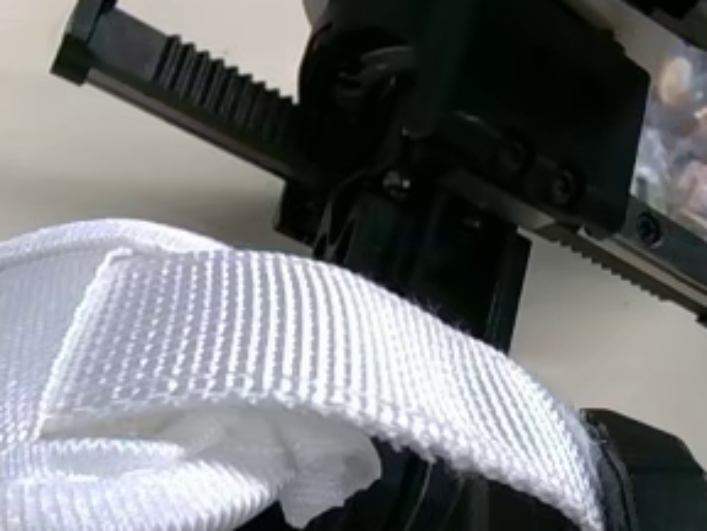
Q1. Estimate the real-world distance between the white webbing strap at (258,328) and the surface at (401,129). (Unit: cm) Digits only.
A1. 7.7

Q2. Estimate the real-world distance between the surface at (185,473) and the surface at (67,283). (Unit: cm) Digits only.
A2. 1.9

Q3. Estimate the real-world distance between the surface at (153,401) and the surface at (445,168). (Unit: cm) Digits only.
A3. 8.1

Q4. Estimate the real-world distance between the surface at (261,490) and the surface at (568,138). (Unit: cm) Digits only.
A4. 8.3

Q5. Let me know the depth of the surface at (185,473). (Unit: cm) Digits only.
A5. 7.1

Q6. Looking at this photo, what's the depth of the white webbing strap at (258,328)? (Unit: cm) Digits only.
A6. 7.3

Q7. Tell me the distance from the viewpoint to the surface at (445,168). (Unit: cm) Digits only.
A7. 14.0

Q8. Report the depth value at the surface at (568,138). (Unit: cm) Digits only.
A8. 14.1

